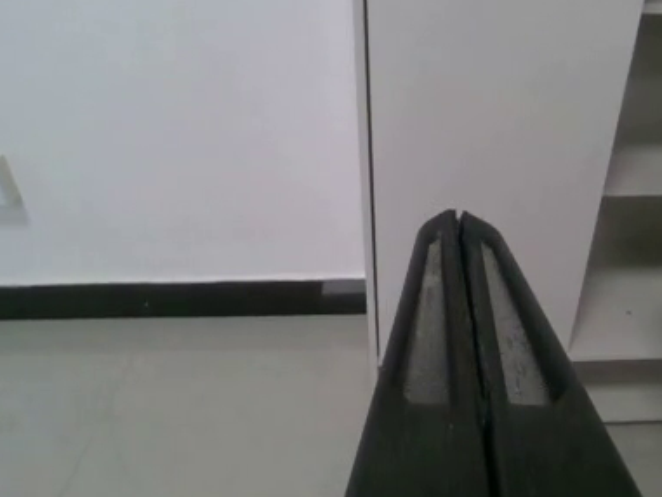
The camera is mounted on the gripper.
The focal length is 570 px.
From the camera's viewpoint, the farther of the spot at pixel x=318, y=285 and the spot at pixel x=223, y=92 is the spot at pixel x=318, y=285.
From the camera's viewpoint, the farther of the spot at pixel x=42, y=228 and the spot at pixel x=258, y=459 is the spot at pixel x=42, y=228.
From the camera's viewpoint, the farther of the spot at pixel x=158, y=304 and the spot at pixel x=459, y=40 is the spot at pixel x=158, y=304.
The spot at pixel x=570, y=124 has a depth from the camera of 19.4 inches.
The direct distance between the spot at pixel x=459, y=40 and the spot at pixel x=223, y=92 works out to 15.6 inches.
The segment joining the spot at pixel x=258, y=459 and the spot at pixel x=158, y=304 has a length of 12.6 inches.
